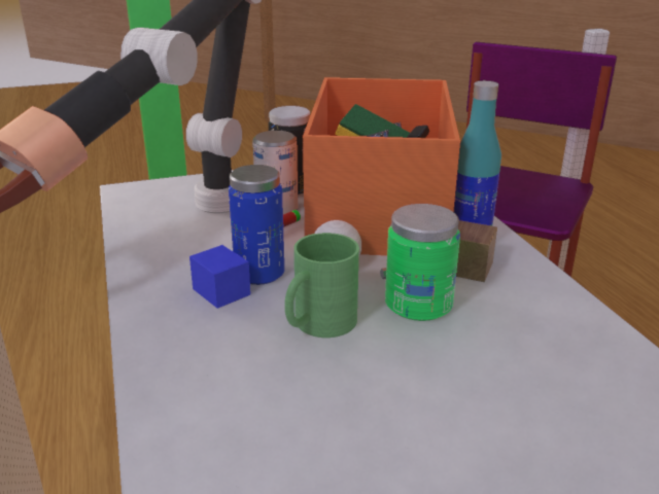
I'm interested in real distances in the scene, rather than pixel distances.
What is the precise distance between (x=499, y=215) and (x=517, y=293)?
112.3cm

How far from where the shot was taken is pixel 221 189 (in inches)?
42.41

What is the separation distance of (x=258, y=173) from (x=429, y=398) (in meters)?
0.342

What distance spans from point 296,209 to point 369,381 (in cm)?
41.9

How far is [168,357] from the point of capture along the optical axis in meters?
0.755

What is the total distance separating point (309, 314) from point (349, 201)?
20.8cm

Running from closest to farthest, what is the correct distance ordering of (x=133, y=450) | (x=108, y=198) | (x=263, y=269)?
(x=133, y=450), (x=263, y=269), (x=108, y=198)

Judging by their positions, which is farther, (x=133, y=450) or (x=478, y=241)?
(x=478, y=241)

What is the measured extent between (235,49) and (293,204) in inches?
9.71

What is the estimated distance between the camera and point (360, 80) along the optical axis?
1.147m

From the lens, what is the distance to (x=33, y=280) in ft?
8.300

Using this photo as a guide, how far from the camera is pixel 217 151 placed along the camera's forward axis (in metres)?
1.039

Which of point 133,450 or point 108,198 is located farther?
point 108,198

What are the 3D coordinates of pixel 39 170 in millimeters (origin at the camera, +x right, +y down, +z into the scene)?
(-286, -76, 676)

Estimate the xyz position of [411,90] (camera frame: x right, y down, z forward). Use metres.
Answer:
(0.135, -0.260, 1.147)

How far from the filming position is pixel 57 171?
692mm

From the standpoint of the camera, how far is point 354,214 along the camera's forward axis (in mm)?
937

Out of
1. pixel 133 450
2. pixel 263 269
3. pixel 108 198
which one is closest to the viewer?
pixel 133 450

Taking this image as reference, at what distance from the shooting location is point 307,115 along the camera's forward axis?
43.19 inches

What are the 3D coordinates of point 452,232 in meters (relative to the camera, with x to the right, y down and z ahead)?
(0.137, -0.017, 0.776)

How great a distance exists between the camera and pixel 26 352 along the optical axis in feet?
7.029

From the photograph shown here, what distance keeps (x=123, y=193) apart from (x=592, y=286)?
1.891 meters
